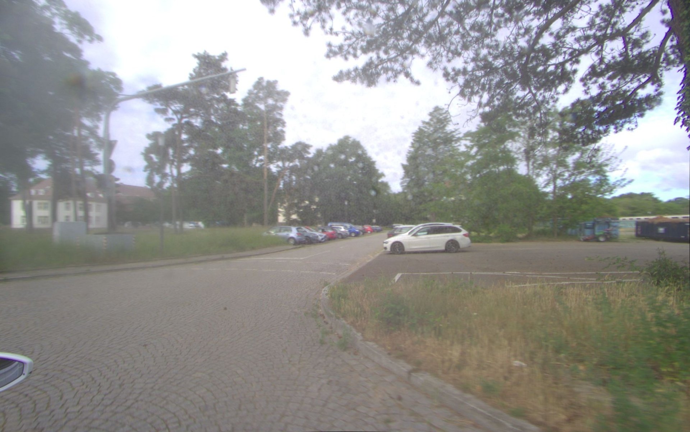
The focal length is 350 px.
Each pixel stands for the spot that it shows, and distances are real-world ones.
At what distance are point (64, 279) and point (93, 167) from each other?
2273 inches

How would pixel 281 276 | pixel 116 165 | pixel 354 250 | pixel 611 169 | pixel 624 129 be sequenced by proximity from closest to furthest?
pixel 281 276, pixel 624 129, pixel 116 165, pixel 354 250, pixel 611 169

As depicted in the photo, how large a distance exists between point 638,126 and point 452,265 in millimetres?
6665

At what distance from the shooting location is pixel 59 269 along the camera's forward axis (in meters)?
12.0

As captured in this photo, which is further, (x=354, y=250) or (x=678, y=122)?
(x=354, y=250)

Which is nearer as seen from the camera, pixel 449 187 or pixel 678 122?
pixel 678 122

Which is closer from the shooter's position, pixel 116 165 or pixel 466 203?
pixel 116 165

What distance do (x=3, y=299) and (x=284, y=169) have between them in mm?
71868

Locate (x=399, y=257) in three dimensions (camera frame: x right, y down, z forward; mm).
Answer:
(2532, 1567, 16702)

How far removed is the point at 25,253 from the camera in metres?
12.4

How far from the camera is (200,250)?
17.5 meters

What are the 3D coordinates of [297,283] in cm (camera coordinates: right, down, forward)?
(-126, 155, 931)

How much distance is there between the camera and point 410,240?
18451 millimetres

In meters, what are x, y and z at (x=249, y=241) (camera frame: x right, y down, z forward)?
(-5.95, 1.13, 21.90)

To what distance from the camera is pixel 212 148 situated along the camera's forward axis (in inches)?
1183

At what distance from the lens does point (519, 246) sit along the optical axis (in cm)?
2142

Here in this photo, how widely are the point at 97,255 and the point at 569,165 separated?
27.7m

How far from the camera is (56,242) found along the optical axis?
13.4 meters

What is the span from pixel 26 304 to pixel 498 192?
2438 centimetres

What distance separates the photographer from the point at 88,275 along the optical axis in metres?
10.8

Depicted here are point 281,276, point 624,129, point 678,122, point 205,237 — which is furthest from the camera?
point 205,237

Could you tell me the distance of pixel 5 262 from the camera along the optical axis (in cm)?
1180

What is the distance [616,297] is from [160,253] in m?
16.0
